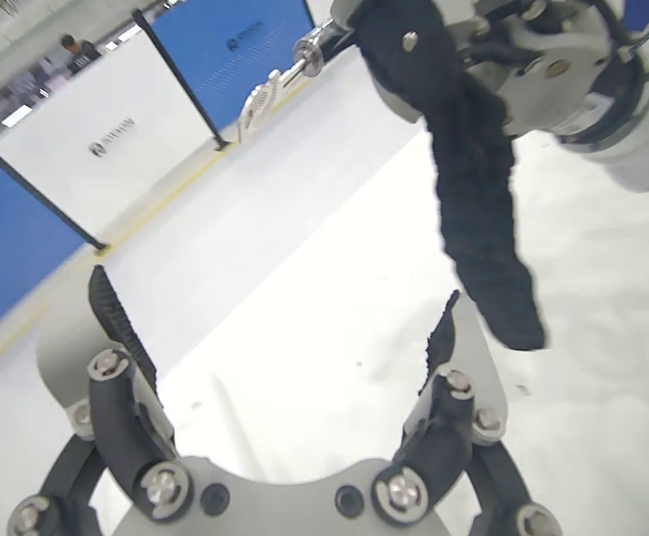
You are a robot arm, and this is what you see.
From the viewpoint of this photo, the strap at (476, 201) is 156mm away.
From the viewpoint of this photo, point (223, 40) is 2557mm away.
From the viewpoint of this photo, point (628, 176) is 249mm away.
